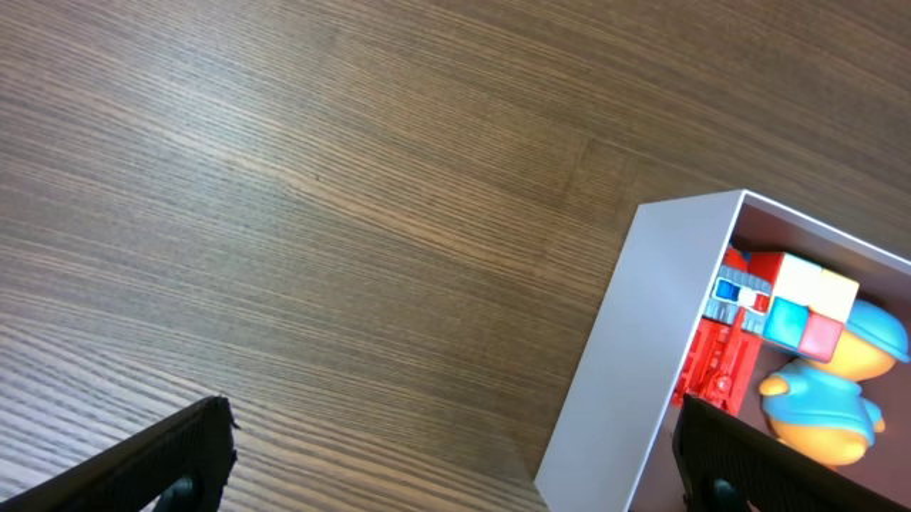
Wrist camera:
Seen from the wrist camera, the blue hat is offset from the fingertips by 241 mm right.
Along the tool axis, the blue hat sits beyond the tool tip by 151 mm.
